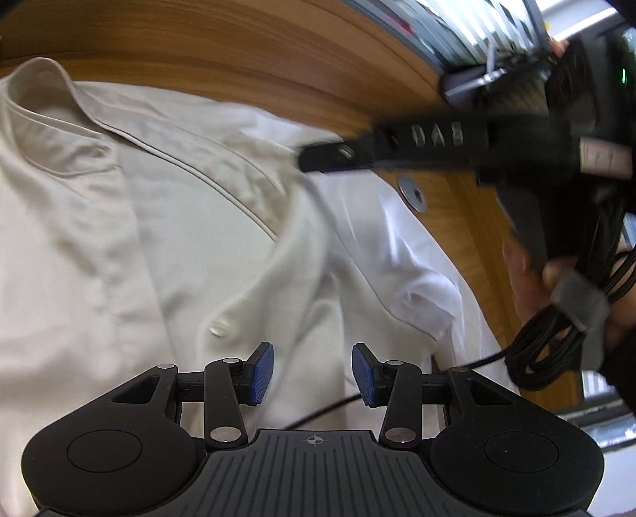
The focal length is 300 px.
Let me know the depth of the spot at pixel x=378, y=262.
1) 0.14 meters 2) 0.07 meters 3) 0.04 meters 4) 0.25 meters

4)

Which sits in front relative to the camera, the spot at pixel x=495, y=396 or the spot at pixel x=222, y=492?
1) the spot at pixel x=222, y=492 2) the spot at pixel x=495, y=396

1)

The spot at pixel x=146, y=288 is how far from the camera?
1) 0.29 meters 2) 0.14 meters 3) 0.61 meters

2)

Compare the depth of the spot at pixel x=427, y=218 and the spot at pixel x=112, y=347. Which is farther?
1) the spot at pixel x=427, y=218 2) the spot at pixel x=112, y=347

1)

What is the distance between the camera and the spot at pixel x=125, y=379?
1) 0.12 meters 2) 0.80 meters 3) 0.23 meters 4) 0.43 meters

1)

